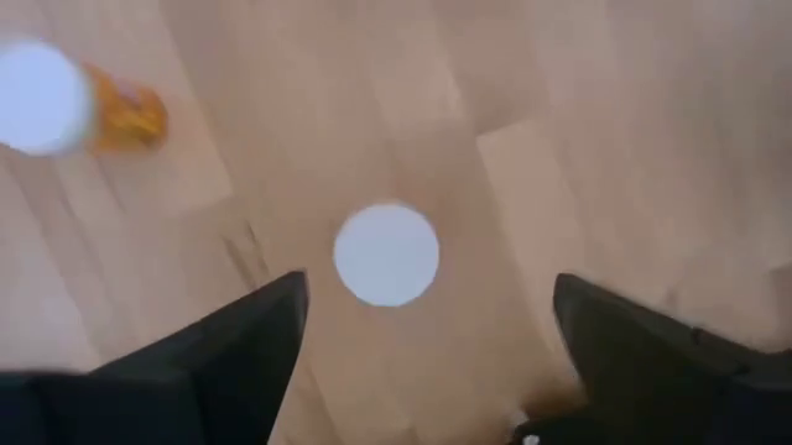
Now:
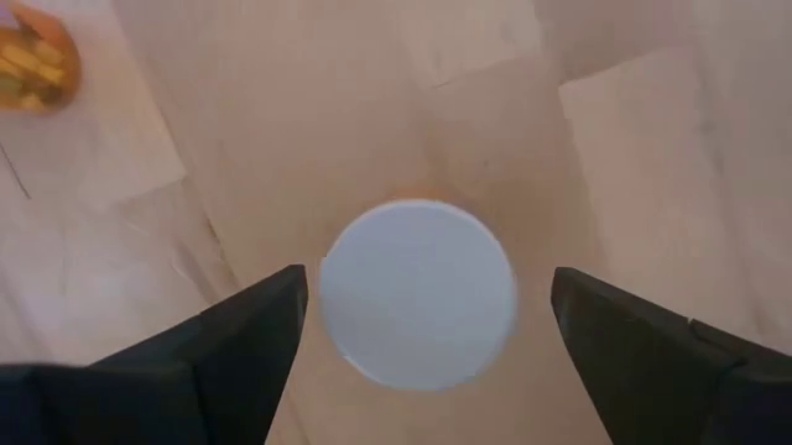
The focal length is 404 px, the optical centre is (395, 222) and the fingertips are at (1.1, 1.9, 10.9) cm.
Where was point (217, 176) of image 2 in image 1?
[255, 193]
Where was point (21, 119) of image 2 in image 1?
[125, 159]
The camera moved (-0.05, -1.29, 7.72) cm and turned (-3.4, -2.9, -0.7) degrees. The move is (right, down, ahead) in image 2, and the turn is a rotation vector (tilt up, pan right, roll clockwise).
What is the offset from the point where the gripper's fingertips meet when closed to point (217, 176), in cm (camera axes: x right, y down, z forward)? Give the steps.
Same point in image 1: (255, 193)
Lens distortion: small
Corrected for the turn = (255, 193) rotated by (3.4, 2.9, 0.7) degrees = (277, 168)
Disparity in x = 277 - 217 = 60 px
Pixels from centre = 277 - 395 = -118 px
Depth = (focal length * move right - pixels from centre * move ahead) / disparity = (404 * (-0.05) - (-118) * 7.72) / 60 = (-20.2 - (-910.96)) / 60 = 890.76 / 60 = 14.8 cm
Right of the camera = (x - centre x) * depth / focal length = (217 - 395) * 14.8 / 404 = -6.5 cm
Down from the camera = (y - centre y) * depth / focal length = (176 - 222) * 14.8 / 404 = -1.7 cm
Offset = (right, down, depth) - fingertips = (-6.5, -1.7, 14.8) - (1.1, 1.9, 10.9) = (-7.6, -3.6, 3.9) cm
Between the fingers? no
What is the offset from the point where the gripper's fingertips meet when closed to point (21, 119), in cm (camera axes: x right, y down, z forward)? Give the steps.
Same point in image 1: (125, 159)
Lens distortion: small
Corrected for the turn = (125, 159) rotated by (3.4, 2.9, 0.7) degrees = (152, 133)
Disparity in x = 152 - 21 = 131 px
Pixels from centre = 152 - 395 = -243 px
Depth = (focal length * move right - pixels from centre * move ahead) / disparity = (404 * (-0.05) - (-243) * 7.72) / 131 = (-20.2 - (-1875.96)) / 131 = 1855.76 / 131 = 14.2 cm
Right of the camera ≈ -13.3 cm
Down from the camera ≈ -3.7 cm
Offset = (right, down, depth) - fingertips = (-13.3, -3.7, 14.2) - (1.1, 1.9, 10.9) = (-14.4, -5.6, 3.3) cm
Between the fingers? no
